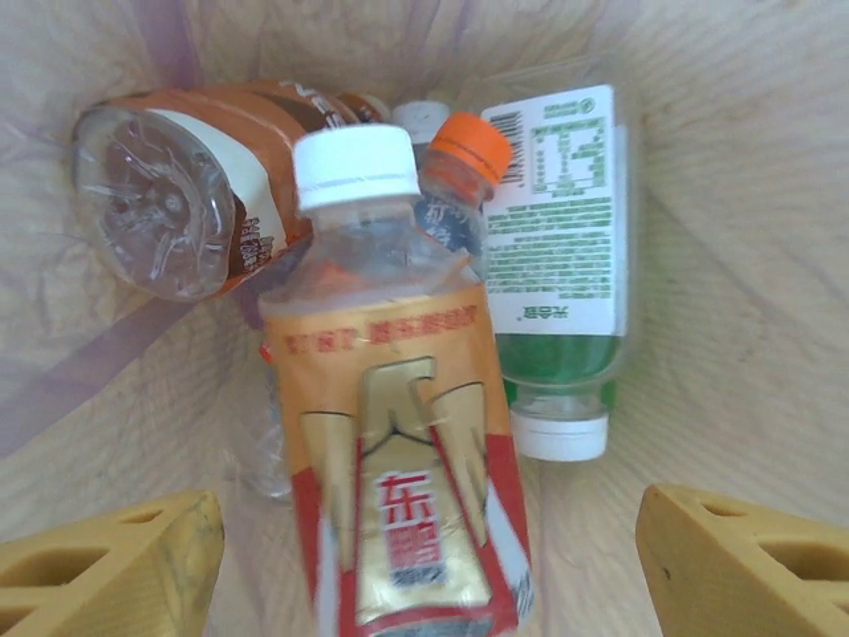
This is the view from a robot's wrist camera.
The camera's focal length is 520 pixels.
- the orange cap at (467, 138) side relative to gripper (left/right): right
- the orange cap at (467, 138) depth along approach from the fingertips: 5.0 inches
